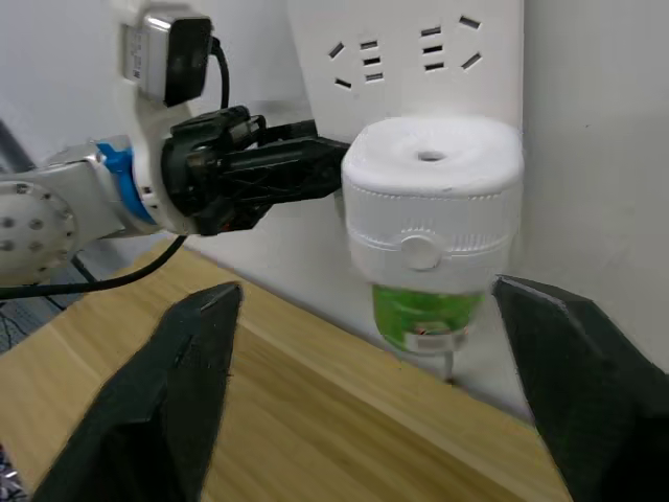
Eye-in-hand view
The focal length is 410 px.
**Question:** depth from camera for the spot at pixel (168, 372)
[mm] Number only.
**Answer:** 64

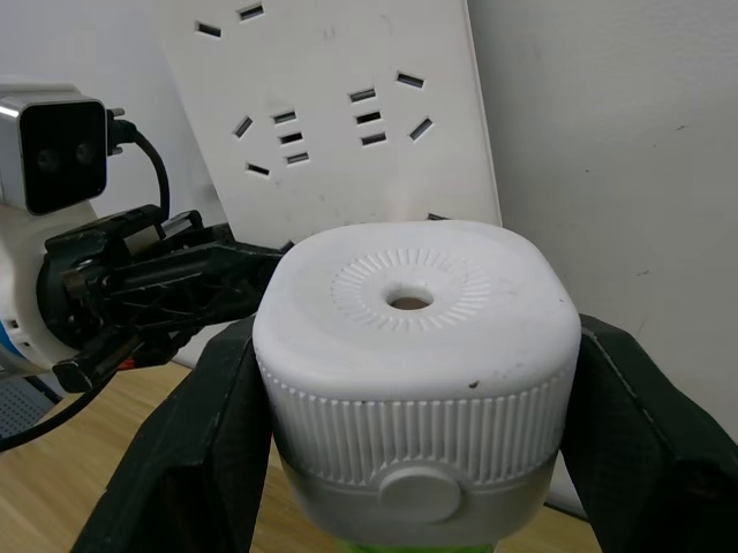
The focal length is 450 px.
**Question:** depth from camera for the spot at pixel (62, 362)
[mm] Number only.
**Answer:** 149

